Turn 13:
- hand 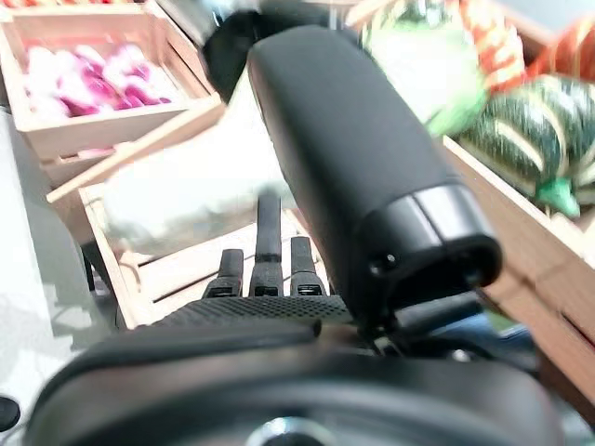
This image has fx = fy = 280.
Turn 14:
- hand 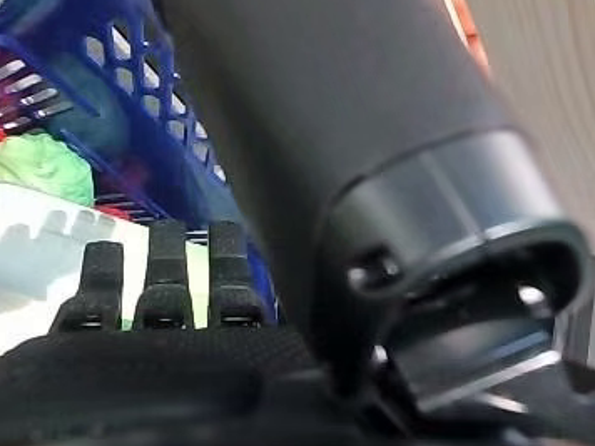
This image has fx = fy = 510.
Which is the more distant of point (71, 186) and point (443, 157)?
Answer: Point (71, 186)
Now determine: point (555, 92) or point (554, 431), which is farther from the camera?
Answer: Point (555, 92)
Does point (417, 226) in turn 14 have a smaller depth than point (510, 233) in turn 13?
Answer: Yes
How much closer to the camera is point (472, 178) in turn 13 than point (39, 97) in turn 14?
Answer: 5.7 centimeters
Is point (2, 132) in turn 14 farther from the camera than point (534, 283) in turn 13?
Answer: Yes
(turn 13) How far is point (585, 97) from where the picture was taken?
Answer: 25.4 centimeters
